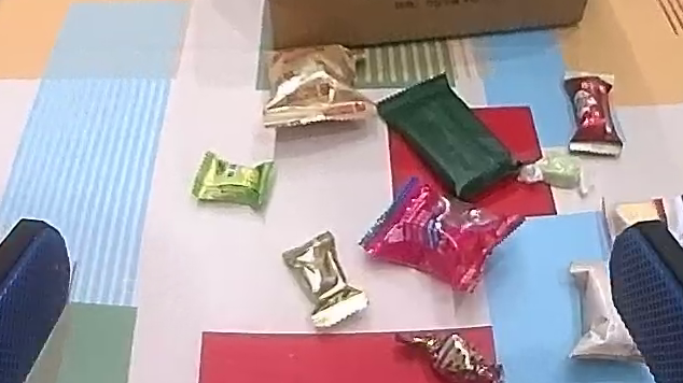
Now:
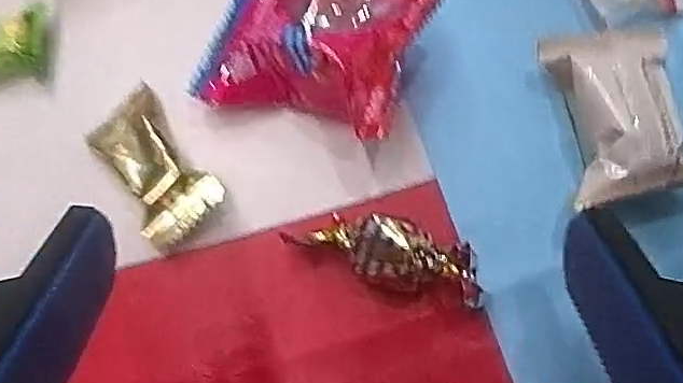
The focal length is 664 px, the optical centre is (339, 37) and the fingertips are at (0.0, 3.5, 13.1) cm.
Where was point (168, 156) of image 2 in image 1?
[340, 276]
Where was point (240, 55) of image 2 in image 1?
[394, 228]
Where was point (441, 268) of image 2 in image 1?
[483, 373]
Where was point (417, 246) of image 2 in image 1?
[473, 357]
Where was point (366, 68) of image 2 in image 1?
[469, 253]
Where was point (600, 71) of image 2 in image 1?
[604, 284]
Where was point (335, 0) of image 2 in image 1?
[457, 210]
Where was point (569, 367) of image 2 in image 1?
out of view
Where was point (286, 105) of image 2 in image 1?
[414, 266]
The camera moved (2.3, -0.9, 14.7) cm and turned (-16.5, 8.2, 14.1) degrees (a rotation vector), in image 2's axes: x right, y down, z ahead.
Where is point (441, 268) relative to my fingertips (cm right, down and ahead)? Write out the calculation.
Same point in image 1: (483, 373)
Lens distortion: too large to triangulate
Depth by eye ≈ 18.4 cm
Right of the camera ≈ 3.0 cm
Down from the camera ≈ 6.8 cm
From the fingertips = (right, down, depth) − fingertips = (3.0, 6.8, 18.4) − (0.0, 3.5, 13.1) = (3.0, 3.3, 5.3) cm
Is that point where the fingertips would close? no
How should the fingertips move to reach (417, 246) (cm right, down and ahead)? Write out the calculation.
Same point in image 1: (473, 357)
Lens distortion: too large to triangulate
Depth by eye ≈ 18.3 cm
Right of the camera ≈ 2.3 cm
Down from the camera ≈ 6.0 cm
From the fingertips = (right, down, depth) − fingertips = (2.3, 6.0, 18.3) − (0.0, 3.5, 13.1) = (2.3, 2.5, 5.2) cm
Is that point where the fingertips would close? no
